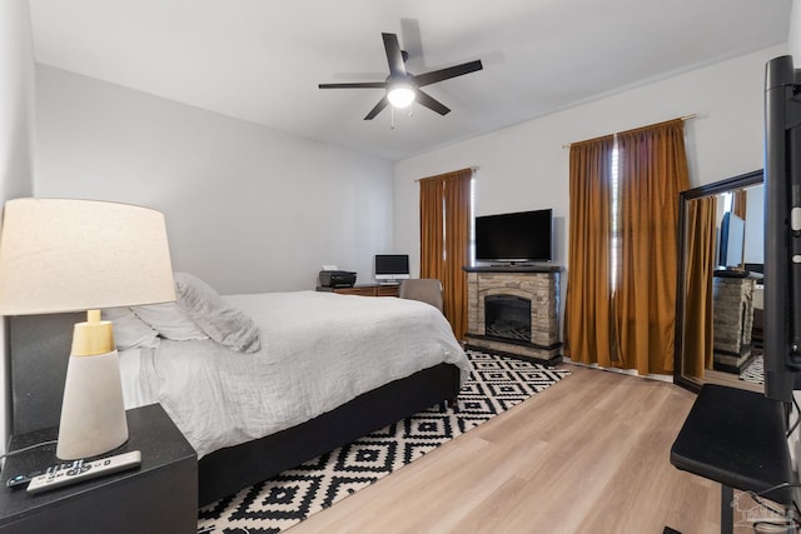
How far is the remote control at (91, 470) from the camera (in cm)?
82.6
